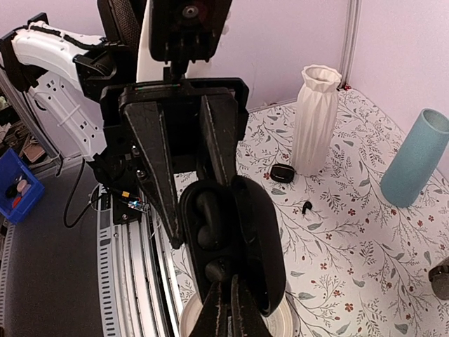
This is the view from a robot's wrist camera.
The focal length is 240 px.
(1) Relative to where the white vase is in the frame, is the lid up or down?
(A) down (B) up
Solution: (A) down
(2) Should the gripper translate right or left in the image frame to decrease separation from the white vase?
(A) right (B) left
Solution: (A) right
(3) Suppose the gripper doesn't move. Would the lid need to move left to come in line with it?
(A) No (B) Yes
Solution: (B) Yes
